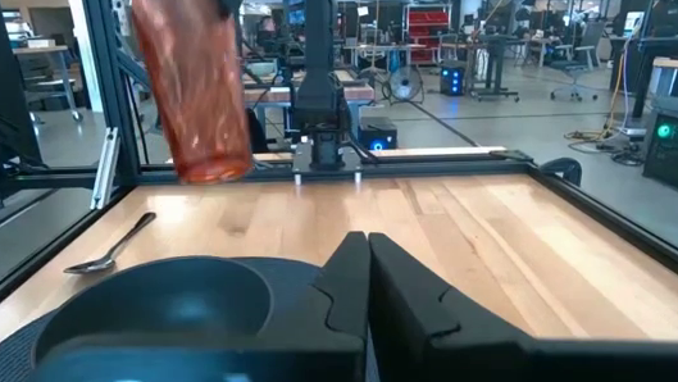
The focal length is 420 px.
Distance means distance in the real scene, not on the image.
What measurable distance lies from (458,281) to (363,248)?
38.0 centimetres

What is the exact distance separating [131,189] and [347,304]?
2.418 feet

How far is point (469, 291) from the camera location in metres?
0.428

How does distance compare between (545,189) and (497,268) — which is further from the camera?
(545,189)

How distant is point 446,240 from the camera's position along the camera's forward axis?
53.0 centimetres

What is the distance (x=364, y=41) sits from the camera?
13.526 ft

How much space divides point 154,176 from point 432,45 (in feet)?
13.218

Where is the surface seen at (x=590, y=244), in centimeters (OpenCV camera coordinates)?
(30.6, 6.5, 51.8)

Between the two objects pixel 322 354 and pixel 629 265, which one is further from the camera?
pixel 629 265

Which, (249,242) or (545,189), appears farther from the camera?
(545,189)

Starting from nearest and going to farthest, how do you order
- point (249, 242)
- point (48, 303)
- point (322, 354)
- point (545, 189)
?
point (322, 354) < point (48, 303) < point (249, 242) < point (545, 189)

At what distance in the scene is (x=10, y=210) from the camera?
2278 millimetres

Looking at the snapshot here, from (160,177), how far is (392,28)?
3861 millimetres

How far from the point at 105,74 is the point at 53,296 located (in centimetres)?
38.6

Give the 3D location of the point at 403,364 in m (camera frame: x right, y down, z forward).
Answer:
(0.011, 0.030, 0.073)

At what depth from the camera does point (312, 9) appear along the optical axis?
64.5 centimetres

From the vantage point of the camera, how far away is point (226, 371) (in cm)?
3.5

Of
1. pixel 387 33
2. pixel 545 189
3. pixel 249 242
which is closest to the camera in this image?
pixel 249 242

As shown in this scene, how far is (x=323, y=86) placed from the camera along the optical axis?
0.678 m

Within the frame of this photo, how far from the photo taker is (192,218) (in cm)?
59.8

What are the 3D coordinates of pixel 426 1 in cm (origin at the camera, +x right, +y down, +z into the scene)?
(86.0, -187.2, 411.9)

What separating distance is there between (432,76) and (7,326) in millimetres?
4396

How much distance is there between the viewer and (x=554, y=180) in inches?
27.15
